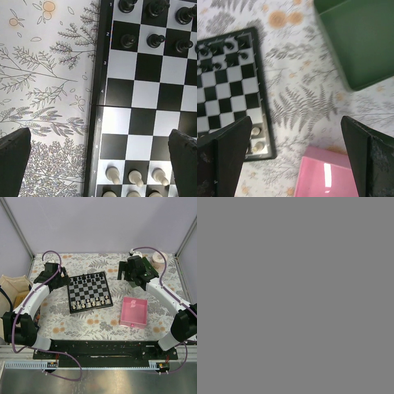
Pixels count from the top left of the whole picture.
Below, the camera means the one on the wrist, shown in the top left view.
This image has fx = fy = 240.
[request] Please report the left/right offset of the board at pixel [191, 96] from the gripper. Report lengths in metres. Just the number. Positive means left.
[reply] -0.112
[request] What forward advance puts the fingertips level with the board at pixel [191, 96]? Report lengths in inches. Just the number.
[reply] 4.5
